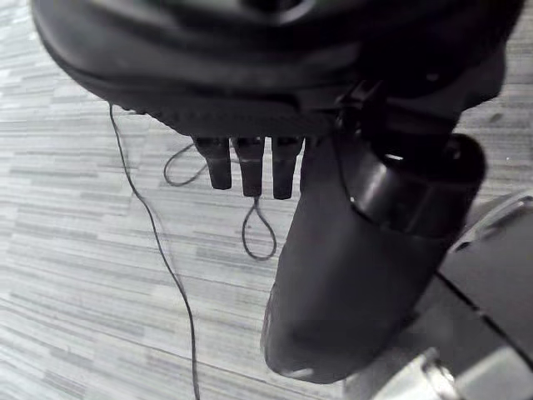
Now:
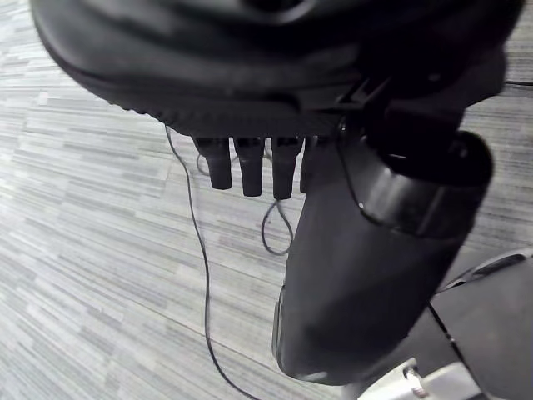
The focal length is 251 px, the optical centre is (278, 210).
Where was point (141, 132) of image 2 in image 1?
[99, 148]
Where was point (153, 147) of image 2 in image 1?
[114, 162]
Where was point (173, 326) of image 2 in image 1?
[154, 354]
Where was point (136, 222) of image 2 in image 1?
[100, 246]
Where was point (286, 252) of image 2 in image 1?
[272, 256]
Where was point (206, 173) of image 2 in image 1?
[177, 183]
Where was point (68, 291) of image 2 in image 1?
[26, 333]
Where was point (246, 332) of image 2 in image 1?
[237, 347]
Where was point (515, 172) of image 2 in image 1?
hidden
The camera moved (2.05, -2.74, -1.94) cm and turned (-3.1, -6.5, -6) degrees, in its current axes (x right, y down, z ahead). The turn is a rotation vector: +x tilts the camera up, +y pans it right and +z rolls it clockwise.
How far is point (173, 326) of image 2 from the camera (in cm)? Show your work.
In image 1: (154, 354)
Lens distortion: small
Without the rotation = (154, 354) rotated by (3.1, 6.5, 6) degrees = (178, 319)
Shift in y = 319 - 326 = -7 px, too small to triangulate
Estimated depth ~ 71.9 cm
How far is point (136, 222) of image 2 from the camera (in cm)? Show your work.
In image 1: (100, 246)
Lens distortion: small
Without the rotation = (100, 246) rotated by (3.1, 6.5, 6) degrees = (139, 214)
Shift in y = 214 - 222 = -8 px, too small to triangulate
Estimated depth ~ 83.3 cm
